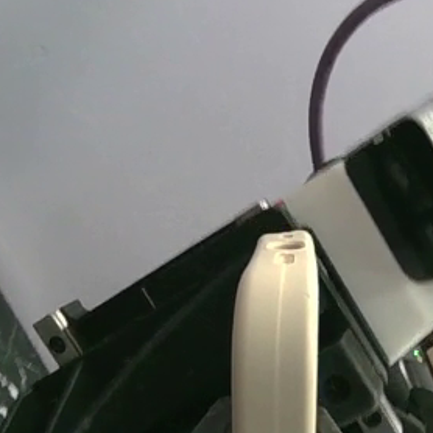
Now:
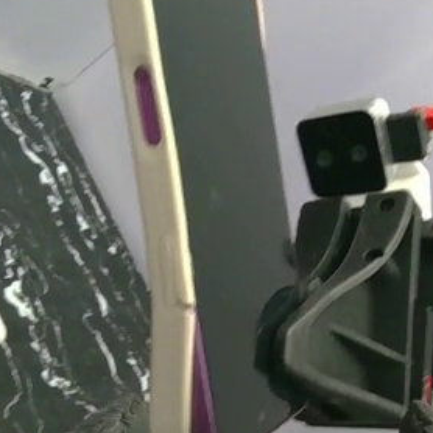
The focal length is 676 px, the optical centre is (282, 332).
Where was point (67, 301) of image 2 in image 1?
out of view
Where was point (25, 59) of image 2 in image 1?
out of view
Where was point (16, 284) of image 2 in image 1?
out of view
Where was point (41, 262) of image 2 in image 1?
out of view
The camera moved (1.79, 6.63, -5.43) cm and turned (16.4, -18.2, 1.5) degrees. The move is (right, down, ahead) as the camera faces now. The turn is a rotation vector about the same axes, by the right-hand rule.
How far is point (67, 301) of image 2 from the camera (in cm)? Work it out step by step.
Same point in image 1: out of view, so can't triangulate
Depth ≈ 66.5 cm
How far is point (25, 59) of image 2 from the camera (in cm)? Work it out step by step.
Same point in image 1: out of view, so can't triangulate
Depth ≈ 80.5 cm
